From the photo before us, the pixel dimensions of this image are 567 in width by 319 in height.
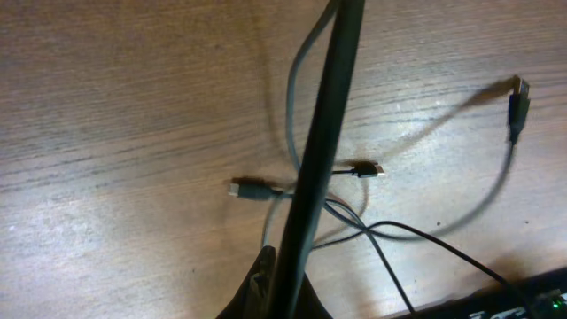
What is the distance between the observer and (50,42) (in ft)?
0.455

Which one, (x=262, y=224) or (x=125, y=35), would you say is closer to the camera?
(x=125, y=35)

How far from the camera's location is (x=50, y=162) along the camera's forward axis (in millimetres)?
171

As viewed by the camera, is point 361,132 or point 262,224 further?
point 262,224

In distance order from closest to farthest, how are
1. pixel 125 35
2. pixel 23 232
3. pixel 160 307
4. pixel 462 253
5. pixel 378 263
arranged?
pixel 125 35 < pixel 23 232 < pixel 160 307 < pixel 378 263 < pixel 462 253

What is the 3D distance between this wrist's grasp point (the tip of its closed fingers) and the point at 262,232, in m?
0.154

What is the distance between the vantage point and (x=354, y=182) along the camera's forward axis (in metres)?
0.239

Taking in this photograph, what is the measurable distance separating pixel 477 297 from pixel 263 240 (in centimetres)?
38.2

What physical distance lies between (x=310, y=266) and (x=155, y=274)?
14.4cm

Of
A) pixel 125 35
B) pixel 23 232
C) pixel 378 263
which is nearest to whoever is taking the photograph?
pixel 125 35

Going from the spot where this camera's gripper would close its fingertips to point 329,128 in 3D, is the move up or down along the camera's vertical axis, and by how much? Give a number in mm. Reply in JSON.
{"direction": "up", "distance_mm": 40}

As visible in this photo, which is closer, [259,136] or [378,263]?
[259,136]

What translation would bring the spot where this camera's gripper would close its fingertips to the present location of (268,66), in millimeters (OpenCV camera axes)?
(-8, -89, 75)

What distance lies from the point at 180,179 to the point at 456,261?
13.71 inches

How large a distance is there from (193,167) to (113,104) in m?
0.061

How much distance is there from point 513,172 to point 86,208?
14.67 inches

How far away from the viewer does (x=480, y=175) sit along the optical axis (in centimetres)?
27.2

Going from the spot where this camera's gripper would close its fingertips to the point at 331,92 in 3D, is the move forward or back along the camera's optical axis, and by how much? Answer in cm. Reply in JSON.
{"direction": "back", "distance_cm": 3.8}

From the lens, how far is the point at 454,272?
1.216 feet

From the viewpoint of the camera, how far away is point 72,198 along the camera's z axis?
18.7 centimetres

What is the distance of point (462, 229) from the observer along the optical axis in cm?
31.7

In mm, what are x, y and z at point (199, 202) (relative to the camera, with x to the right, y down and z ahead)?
(-62, 31, 213)

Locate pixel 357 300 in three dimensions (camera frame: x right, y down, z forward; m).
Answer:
(0.090, 0.174, 0.353)

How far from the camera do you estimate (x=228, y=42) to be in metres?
0.157

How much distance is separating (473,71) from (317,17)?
12.6 centimetres

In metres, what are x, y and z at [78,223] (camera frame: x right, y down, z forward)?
(-0.143, 0.044, 0.199)

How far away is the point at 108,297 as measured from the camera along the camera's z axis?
0.247 meters
